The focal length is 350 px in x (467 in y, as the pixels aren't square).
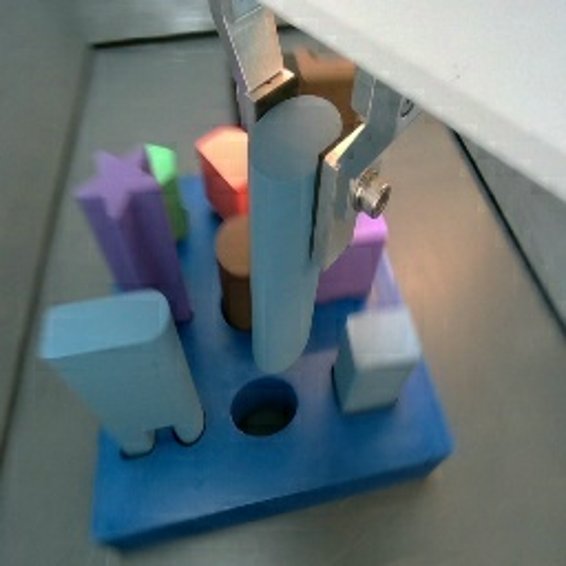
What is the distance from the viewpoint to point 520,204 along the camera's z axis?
1.223 ft

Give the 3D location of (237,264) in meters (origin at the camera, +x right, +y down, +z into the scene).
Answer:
(-0.025, -0.010, 0.226)

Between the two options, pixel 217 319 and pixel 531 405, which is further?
pixel 531 405

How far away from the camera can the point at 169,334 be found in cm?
15.2

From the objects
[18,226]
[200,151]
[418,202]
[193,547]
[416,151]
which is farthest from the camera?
[416,151]

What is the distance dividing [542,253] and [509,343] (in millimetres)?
91

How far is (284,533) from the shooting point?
9.63 inches

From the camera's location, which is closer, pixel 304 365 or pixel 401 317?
pixel 401 317

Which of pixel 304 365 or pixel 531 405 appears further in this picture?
pixel 531 405

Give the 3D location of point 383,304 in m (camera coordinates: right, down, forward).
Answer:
(0.085, 0.011, 0.275)

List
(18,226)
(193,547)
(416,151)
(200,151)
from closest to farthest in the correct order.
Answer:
(193,547) → (200,151) → (18,226) → (416,151)

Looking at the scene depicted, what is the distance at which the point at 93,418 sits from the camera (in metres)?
0.280

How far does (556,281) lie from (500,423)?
0.135 m

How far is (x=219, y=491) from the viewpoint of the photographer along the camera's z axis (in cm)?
21.2

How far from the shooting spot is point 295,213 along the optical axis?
0.397ft

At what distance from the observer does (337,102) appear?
25.1 cm

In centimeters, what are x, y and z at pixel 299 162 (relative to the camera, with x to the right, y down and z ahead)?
(0.8, -3.1, 11.6)

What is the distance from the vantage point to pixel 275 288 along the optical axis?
148mm

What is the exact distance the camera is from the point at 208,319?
0.266m

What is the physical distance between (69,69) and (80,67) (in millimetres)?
27

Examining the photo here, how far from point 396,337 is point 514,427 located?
0.160 metres

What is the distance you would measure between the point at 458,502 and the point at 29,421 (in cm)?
33.9

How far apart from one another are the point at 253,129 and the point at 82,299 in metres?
0.277
